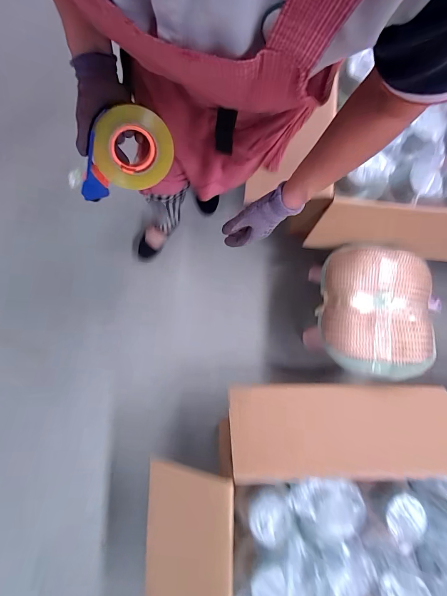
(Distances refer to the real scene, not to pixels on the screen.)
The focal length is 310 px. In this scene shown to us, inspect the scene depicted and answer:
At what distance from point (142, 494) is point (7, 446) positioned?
1.617 ft

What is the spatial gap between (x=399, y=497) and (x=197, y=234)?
1026 millimetres

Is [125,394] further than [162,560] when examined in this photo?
Yes

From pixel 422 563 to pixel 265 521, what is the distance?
1.521 feet

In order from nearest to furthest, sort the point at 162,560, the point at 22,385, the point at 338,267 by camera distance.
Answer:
the point at 162,560 < the point at 338,267 < the point at 22,385

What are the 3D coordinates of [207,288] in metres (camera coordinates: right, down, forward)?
(-0.068, -0.046, 1.284)

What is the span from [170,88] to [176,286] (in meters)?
0.811

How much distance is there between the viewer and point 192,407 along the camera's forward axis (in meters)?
1.182

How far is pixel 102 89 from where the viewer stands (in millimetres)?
445

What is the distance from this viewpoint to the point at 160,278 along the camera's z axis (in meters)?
1.267

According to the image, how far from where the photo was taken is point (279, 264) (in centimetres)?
130.7

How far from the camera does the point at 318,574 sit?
795mm

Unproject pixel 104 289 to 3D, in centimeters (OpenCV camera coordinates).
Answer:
(-49.2, -4.0, 126.0)

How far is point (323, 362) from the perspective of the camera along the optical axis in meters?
1.247

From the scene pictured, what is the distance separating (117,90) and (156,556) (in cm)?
103.0

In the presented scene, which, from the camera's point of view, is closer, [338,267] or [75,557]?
[338,267]

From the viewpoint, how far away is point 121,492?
1.123 metres

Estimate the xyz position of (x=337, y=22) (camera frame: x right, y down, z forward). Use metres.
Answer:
(0.069, -0.166, 0.176)

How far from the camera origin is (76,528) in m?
1.191

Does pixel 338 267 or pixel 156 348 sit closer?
pixel 338 267

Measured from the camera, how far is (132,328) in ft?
4.103

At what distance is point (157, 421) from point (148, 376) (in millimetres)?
166

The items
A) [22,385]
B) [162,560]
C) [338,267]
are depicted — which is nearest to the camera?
[162,560]
